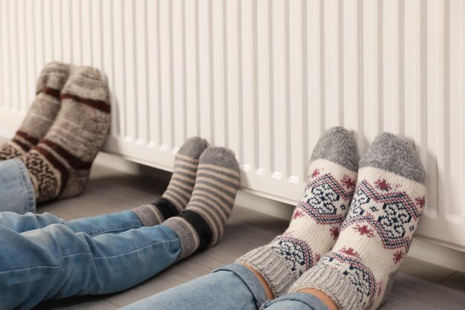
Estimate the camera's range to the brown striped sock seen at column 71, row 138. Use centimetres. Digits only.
191
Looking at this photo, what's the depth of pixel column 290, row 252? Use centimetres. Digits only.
145
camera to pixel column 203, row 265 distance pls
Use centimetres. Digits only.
159
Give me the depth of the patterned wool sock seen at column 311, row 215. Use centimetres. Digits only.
151
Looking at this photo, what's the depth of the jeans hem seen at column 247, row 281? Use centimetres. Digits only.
134
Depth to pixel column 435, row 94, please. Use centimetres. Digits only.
141
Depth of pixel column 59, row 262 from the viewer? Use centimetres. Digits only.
136
